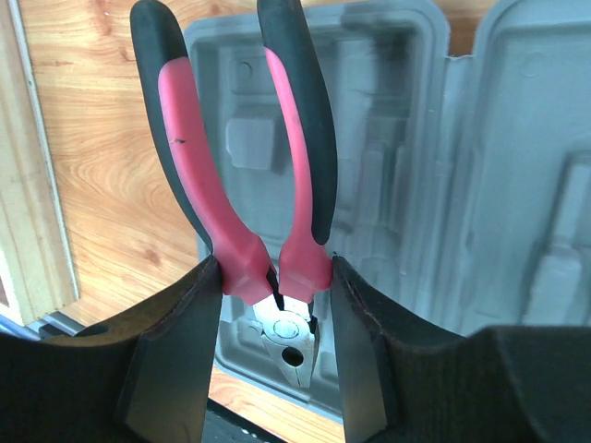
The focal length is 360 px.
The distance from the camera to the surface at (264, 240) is 20 centimetres.
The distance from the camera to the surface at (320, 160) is 11 centimetres.
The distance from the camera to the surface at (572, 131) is 12 centimetres.
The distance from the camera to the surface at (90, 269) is 33 centimetres.
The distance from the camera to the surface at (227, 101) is 19 centimetres.
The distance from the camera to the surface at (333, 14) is 14 centimetres.
